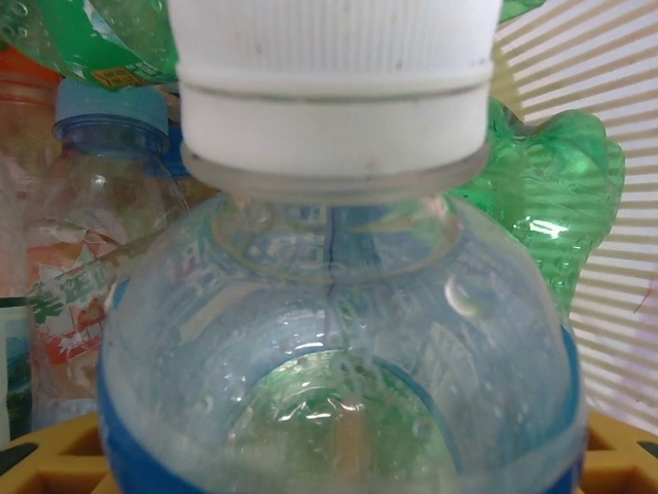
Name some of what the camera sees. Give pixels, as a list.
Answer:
- green bottle [73,36]
- white-capped bottle [329,340]
- blue-capped bottle [76,288]

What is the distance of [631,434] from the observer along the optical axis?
0.211 ft

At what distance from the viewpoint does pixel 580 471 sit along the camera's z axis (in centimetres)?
5.8

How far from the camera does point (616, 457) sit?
58 mm
